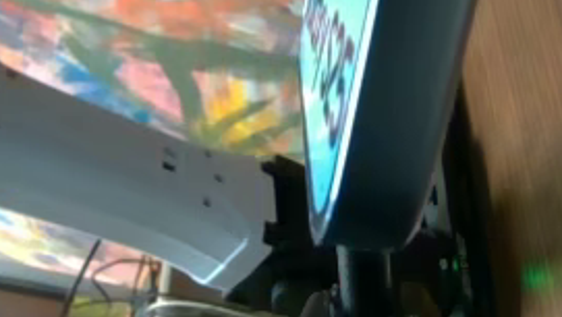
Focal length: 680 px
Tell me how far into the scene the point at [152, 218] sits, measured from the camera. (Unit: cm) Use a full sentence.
In camera coordinates, the point at [152, 218] has a depth of 35.4 cm.
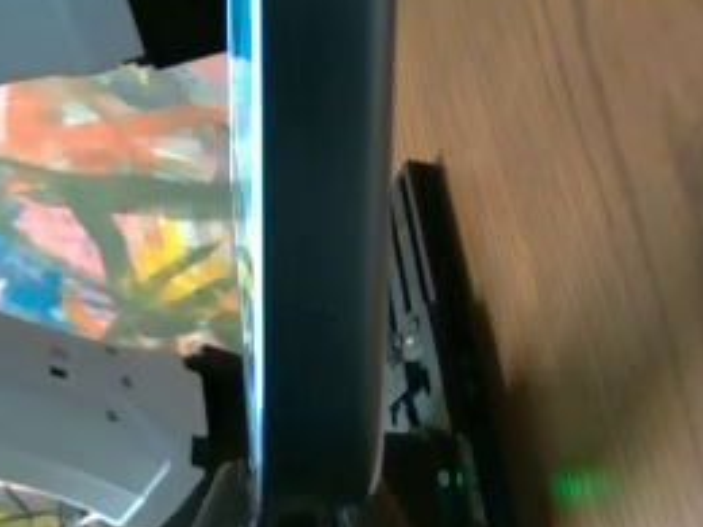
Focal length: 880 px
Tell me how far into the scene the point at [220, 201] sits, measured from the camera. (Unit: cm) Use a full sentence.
In camera coordinates, the point at [220, 201] has a depth of 115.8 cm.
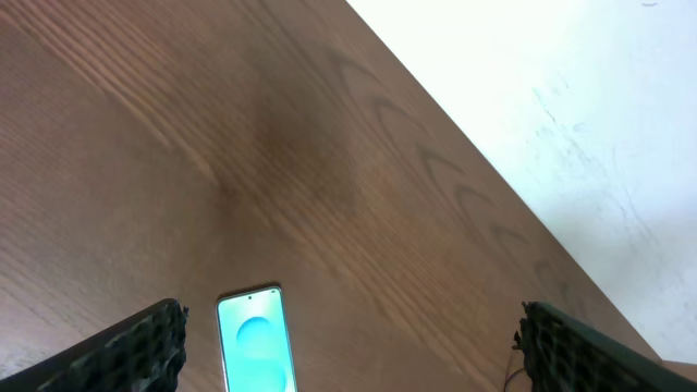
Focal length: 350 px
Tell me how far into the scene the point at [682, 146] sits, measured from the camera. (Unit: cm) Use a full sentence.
In camera coordinates, the point at [682, 146] has a depth of 47.8 cm.
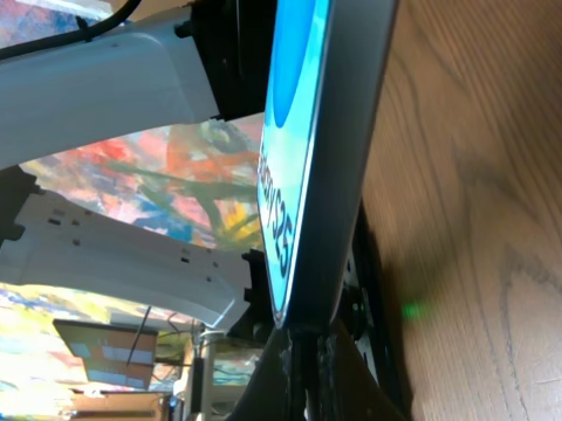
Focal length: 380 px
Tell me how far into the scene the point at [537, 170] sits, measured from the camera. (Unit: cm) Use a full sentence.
In camera coordinates, the point at [537, 170] has a depth of 26.0 cm.
